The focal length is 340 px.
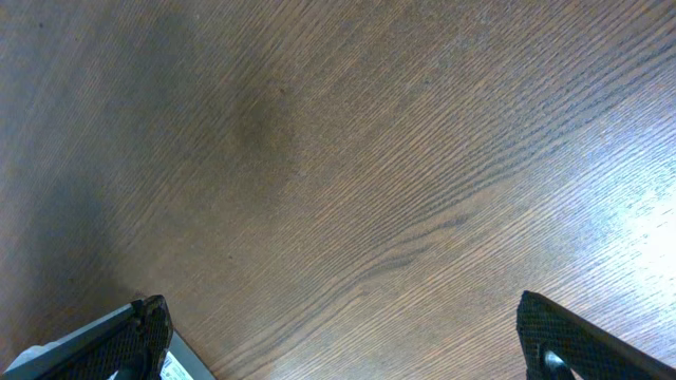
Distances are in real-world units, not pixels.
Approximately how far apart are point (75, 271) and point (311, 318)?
26.5 centimetres

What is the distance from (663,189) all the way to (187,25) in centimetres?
35.0

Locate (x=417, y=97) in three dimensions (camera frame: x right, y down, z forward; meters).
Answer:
(0.057, -0.062, 0.234)

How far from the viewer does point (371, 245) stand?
26.4 centimetres

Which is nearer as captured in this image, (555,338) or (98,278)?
(555,338)

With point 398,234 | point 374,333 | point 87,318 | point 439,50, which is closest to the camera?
point 439,50

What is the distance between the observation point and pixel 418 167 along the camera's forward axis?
24.3 cm

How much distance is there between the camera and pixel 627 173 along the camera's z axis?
209 mm

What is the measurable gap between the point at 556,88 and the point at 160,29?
29.7cm

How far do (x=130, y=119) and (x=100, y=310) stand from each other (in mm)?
210

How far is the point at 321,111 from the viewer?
0.834 ft

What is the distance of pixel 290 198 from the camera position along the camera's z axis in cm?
27.4

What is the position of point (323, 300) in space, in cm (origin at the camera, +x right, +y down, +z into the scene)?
(-0.9, 9.3, 28.4)

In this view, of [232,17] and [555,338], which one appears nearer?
[555,338]

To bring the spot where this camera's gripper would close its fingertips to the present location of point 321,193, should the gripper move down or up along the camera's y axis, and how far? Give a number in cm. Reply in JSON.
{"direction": "up", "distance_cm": 3.1}

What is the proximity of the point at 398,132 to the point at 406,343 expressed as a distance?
16.6cm

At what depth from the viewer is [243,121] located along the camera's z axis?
273 millimetres

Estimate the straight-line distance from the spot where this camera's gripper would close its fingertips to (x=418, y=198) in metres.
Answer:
0.166

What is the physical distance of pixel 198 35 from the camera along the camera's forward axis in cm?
27.1

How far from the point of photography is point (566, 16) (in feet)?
0.664

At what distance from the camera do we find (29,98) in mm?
334

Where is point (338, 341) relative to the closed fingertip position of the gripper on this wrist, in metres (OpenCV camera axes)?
(0.003, 0.094, 0.193)

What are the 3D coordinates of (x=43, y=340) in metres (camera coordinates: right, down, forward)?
(-0.339, 0.177, 0.396)

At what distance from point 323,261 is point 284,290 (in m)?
0.047

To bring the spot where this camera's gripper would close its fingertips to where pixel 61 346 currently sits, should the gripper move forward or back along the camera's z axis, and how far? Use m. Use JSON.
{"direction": "back", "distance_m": 0.028}

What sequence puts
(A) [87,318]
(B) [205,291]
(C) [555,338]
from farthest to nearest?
(A) [87,318] > (B) [205,291] > (C) [555,338]
